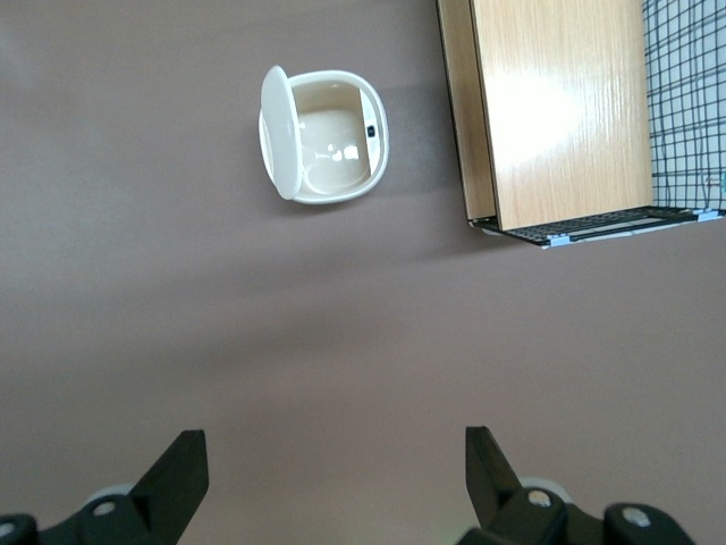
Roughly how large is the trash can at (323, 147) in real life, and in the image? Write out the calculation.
Actual size ≈ 13.2 cm
Edges: (323, 70), (323, 203)
Apparent size = 203 - 70 = 133 px
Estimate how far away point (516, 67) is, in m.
0.412
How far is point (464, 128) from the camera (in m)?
0.563
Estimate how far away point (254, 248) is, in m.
0.606
